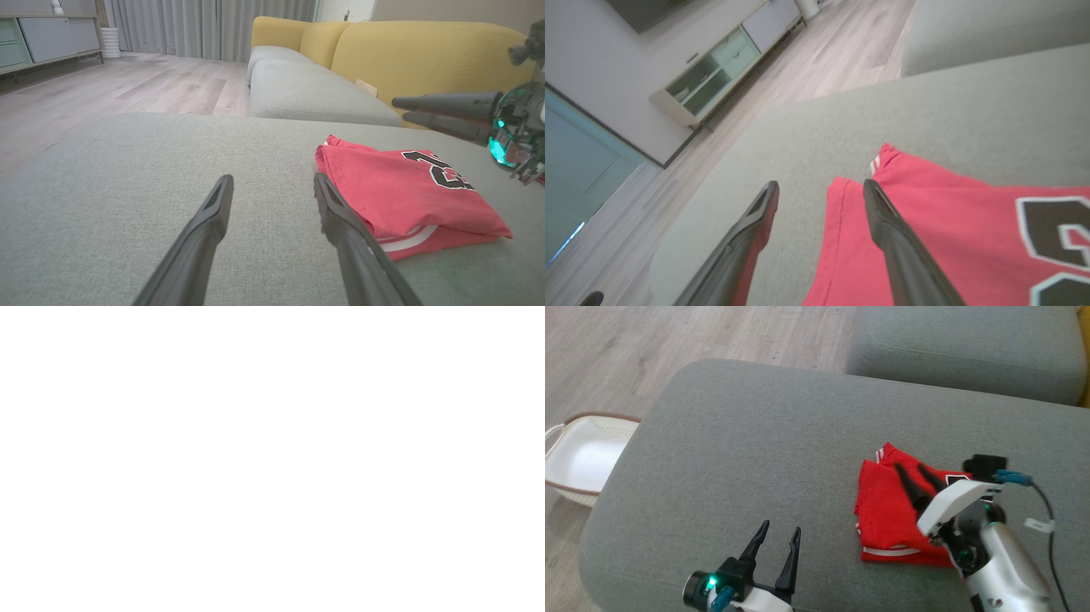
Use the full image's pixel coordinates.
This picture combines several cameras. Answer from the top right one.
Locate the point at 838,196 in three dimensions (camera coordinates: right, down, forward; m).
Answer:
(0.019, 0.025, 0.193)

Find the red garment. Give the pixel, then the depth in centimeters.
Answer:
(950, 238), 12.9 centimeters

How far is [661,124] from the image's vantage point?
6.102 feet

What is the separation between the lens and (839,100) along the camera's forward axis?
39.7 centimetres

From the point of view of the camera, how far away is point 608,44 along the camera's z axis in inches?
59.29

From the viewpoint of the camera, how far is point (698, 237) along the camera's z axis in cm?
35.6

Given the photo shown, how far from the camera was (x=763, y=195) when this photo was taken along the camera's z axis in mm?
96

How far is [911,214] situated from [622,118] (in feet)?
7.492

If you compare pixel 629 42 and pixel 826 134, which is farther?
pixel 629 42

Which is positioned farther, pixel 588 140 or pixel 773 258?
pixel 588 140

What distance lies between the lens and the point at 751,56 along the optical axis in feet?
6.970

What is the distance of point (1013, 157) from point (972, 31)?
36.3cm

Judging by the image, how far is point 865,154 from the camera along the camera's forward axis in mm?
259

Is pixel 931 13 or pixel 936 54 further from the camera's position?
pixel 931 13

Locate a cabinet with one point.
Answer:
(716,76)

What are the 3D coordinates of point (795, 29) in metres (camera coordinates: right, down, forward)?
(-0.304, -1.989, 2.928)

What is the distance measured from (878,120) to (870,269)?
0.666ft

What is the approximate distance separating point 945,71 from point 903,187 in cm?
23.8

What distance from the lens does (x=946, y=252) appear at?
12.8 centimetres
